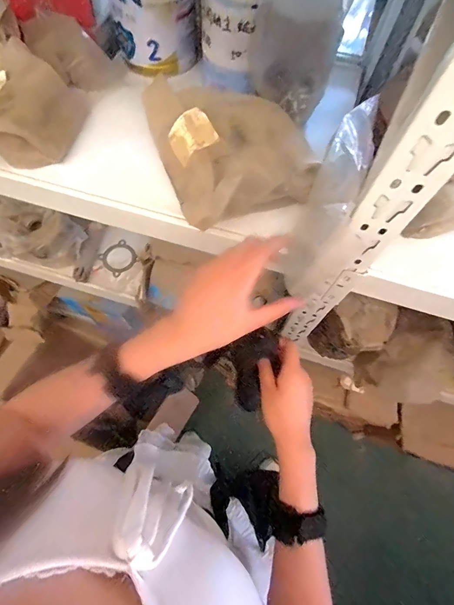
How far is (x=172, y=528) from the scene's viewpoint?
229 mm

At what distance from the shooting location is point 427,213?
0.367m

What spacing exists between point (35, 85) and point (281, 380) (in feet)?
1.586

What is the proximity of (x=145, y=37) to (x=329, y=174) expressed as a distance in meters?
0.352

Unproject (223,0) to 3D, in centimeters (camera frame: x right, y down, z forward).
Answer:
(-0.4, -35.9, 38.3)

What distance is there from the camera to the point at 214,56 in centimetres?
44.9

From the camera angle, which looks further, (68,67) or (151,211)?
(68,67)

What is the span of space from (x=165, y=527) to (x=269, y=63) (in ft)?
1.703

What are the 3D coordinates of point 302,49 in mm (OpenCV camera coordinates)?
(91, -307, 391)

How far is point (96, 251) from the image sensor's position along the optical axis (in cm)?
78.6

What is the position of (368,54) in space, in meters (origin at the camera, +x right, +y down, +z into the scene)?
(0.228, -0.400, 0.518)

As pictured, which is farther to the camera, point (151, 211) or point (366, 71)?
point (366, 71)

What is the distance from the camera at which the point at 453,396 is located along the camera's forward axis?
700 millimetres

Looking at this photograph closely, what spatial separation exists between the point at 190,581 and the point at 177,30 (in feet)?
2.066

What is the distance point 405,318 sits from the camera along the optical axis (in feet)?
2.102

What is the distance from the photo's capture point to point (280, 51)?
405 mm

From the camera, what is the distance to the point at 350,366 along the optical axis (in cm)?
70.5

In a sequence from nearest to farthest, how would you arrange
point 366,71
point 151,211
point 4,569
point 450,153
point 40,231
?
point 4,569 < point 450,153 < point 151,211 < point 366,71 < point 40,231

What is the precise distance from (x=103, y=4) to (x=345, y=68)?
15.01 inches

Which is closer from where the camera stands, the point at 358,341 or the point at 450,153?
the point at 450,153

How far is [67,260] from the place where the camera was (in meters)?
0.755

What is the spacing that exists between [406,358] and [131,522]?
579 mm

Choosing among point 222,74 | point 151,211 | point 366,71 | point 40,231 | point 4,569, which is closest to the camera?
point 4,569
